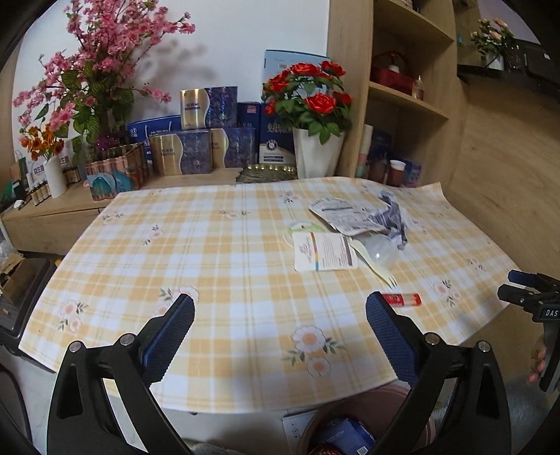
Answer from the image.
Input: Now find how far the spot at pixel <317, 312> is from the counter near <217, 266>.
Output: 167 mm
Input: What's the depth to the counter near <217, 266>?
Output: 326 mm
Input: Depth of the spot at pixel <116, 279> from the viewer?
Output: 271 mm
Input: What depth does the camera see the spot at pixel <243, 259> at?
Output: 344 mm
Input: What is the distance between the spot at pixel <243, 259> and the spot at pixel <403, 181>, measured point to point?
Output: 842 mm
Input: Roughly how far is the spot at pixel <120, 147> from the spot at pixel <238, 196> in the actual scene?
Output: 607 mm
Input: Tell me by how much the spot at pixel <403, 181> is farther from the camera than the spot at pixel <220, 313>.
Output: 584 mm
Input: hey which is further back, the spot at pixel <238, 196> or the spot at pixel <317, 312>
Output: The spot at pixel <238, 196>
